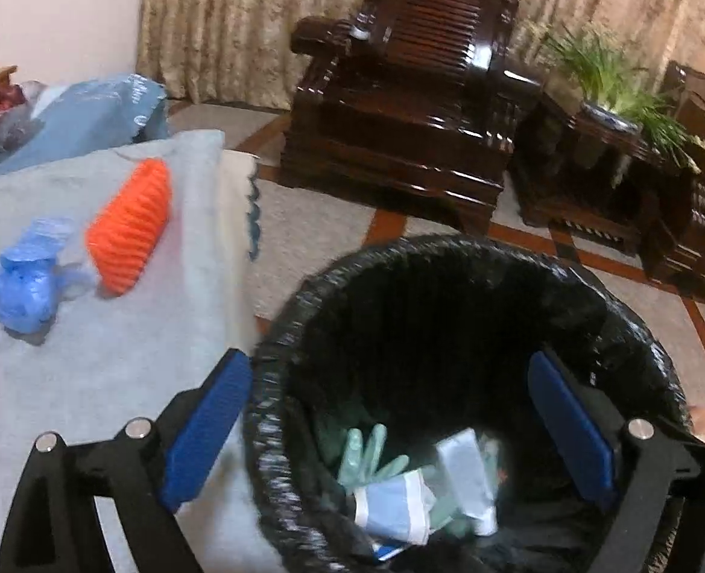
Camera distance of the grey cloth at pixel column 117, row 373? About 21.4 cm from the camera.
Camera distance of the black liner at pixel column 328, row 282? About 26.7 cm from the camera.
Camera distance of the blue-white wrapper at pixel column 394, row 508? About 32.4 cm from the camera.
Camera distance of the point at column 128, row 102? About 71.1 cm from the camera.
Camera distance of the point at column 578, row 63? About 110.5 cm from the camera.
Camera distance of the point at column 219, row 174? About 38.4 cm from the camera.
